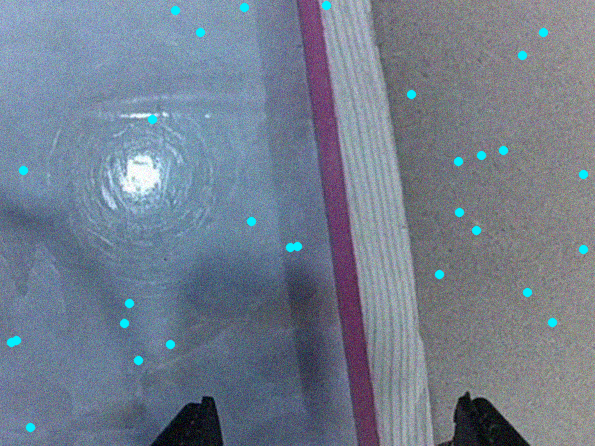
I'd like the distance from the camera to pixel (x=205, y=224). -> Roughly 4.9 inches.
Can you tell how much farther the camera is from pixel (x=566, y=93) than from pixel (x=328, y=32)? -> Roughly 1.1 inches.
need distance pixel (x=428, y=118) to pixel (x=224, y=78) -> Roughly 2.2 inches.
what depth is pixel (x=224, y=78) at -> Roughly 5.1 inches.
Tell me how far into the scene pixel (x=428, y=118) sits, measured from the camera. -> Roughly 5.2 inches.
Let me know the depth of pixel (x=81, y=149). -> Roughly 4.7 inches.
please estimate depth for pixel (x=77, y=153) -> Roughly 4.7 inches.
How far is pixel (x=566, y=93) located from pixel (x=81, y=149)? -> Roughly 5.8 inches.
